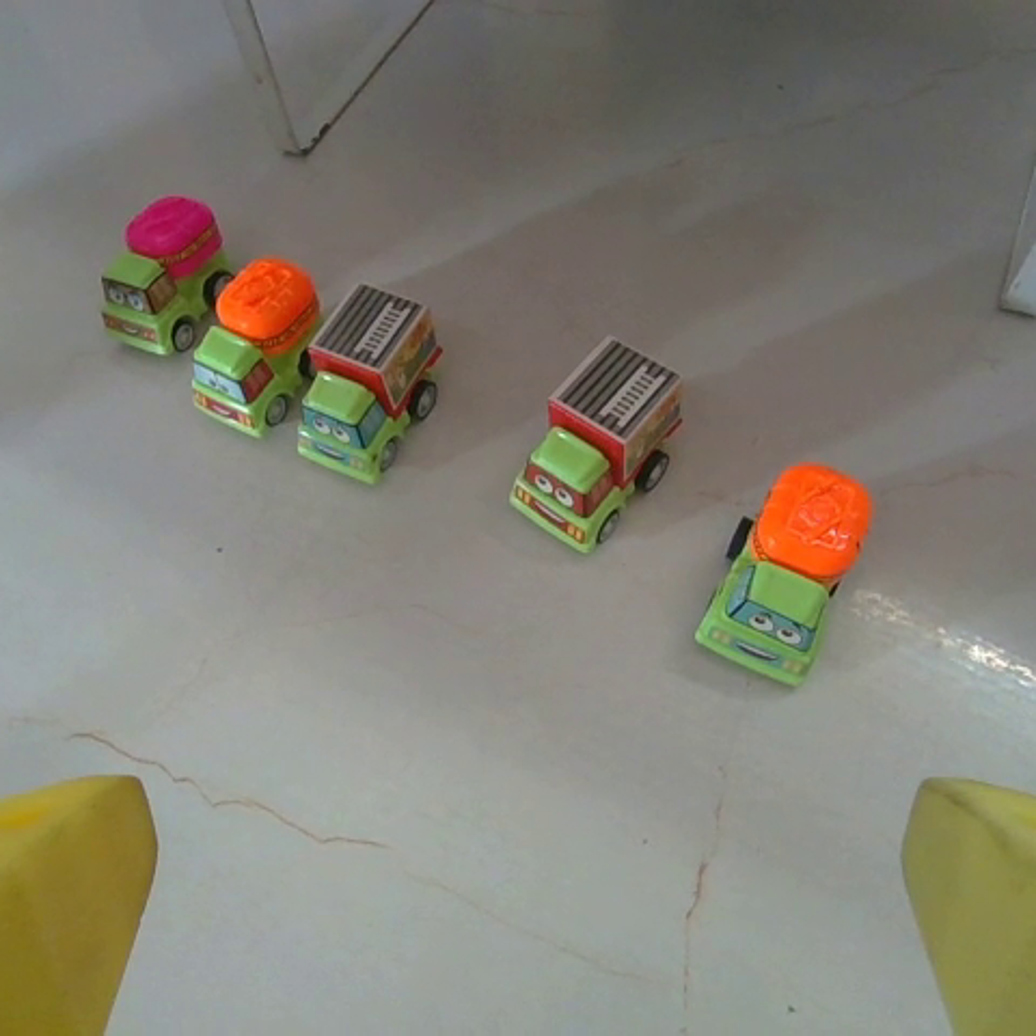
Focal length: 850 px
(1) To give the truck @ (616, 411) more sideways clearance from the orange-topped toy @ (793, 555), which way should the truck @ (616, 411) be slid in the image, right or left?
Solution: Left
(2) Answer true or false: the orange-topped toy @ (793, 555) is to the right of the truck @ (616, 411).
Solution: True
